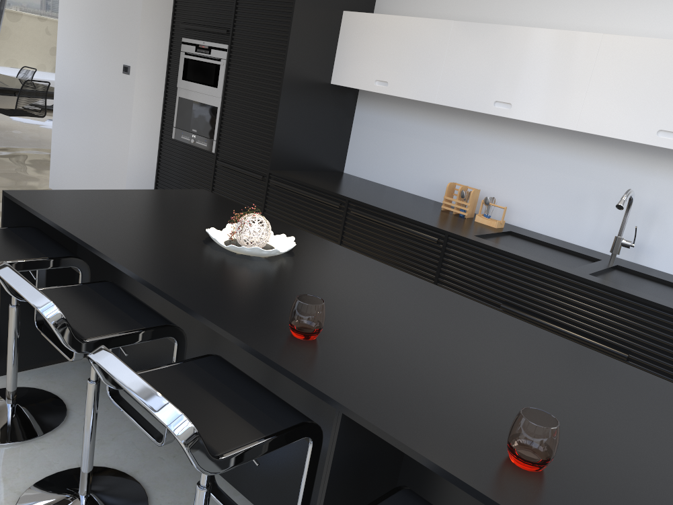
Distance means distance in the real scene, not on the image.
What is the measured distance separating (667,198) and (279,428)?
2.87 metres

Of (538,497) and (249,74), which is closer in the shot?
(538,497)

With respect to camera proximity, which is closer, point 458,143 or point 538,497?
point 538,497

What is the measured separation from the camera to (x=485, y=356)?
67.5 inches

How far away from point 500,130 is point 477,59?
1.73 ft

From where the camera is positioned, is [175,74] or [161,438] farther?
[175,74]

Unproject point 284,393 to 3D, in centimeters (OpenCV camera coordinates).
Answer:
(-17, 45, 191)

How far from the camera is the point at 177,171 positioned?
5.02 m

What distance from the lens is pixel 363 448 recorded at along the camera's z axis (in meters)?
1.43

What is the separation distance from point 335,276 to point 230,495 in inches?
35.7

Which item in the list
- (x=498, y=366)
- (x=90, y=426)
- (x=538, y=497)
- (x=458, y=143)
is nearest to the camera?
(x=538, y=497)

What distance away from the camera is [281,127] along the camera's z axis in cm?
421

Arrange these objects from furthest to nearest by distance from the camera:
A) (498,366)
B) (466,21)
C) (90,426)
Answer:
1. (466,21)
2. (90,426)
3. (498,366)

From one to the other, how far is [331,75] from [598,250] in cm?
223

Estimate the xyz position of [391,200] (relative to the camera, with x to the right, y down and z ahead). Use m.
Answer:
(0.37, -0.35, 3.99)

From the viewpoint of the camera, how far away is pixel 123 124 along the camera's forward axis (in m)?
4.98

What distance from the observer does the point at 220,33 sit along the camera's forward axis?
4500mm

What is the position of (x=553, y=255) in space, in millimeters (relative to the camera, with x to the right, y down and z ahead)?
(1215, 15, 3332)

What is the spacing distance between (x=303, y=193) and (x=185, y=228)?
5.56 ft

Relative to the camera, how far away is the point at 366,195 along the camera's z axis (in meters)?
3.99

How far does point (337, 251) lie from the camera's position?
98.3 inches

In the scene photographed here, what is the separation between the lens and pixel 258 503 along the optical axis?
204 centimetres

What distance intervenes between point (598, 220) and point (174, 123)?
3.36 m
